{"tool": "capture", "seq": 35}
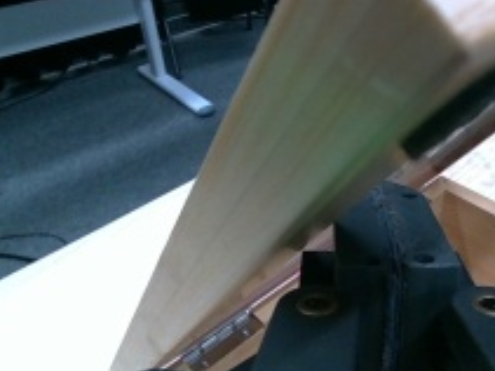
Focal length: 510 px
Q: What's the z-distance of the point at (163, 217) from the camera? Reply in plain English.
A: 442 millimeters.
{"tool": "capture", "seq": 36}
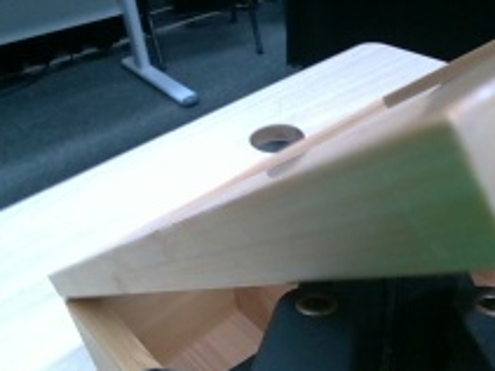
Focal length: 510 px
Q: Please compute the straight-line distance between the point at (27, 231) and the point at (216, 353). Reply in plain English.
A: Straight line: 194 millimeters.
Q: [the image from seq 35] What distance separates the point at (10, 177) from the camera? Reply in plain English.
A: 1746 millimeters from the camera.
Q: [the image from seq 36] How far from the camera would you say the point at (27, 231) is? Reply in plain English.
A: Somewhere near 400 millimeters.
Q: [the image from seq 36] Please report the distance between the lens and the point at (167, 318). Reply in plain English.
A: The depth is 272 millimeters.
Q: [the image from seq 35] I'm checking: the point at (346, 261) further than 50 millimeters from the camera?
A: Yes.
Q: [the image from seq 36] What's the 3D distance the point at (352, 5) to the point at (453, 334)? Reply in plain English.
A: I get 1430 millimeters.
